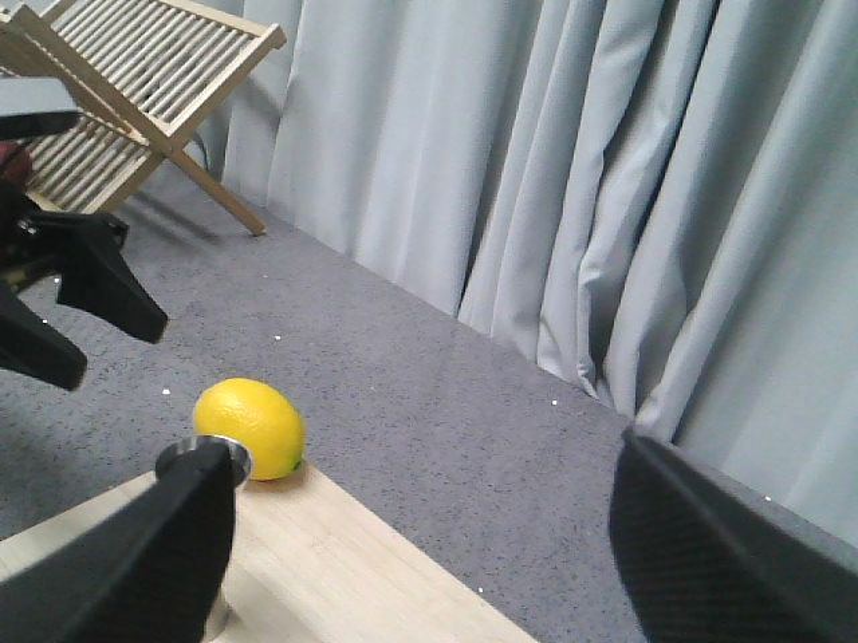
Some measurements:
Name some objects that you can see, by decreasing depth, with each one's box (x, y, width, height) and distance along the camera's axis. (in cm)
- wooden slatted chair: [0, 0, 286, 234]; 86.5 cm
- gray curtain: [225, 0, 633, 544]; 62.6 cm
- yellow lemon: [193, 378, 111, 102]; 45.9 cm

